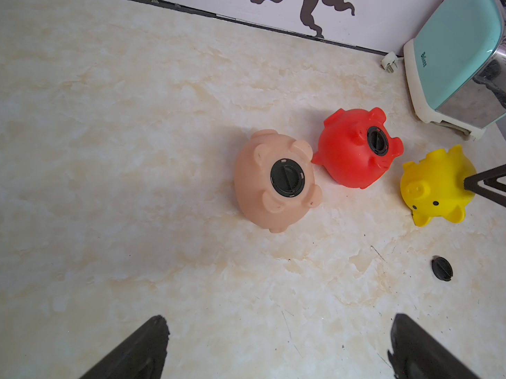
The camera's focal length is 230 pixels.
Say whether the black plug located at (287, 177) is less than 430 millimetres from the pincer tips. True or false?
True.
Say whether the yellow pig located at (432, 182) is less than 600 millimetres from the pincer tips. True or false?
True.
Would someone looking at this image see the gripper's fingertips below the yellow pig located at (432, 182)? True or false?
True.
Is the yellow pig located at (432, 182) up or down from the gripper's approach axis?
Down.
